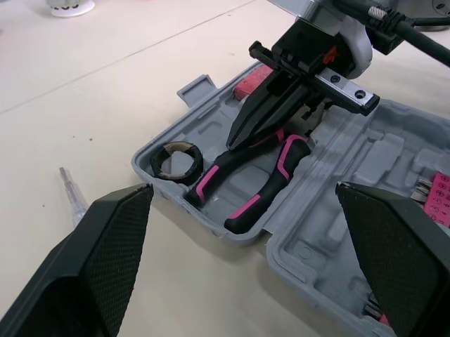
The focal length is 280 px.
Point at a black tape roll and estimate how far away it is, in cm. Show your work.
Pixel: (166, 150)
Opposite edges: (153, 155), (202, 168)
Apparent span = √((202 − 153)² + (168 − 155)²) = 51 px
Real span ≈ 4.3 cm
Depth = focal length × real span / apparent span = 280 × 4.3 / 51 = 23.6 cm
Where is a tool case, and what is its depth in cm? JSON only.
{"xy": [394, 147], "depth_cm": 22.3}
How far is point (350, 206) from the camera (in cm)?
9.1
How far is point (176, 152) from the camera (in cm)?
23.9
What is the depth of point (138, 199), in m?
0.085
